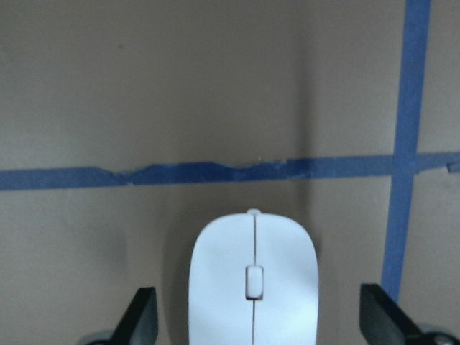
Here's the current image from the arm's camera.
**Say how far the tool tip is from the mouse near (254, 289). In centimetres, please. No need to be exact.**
Estimated at 2cm.

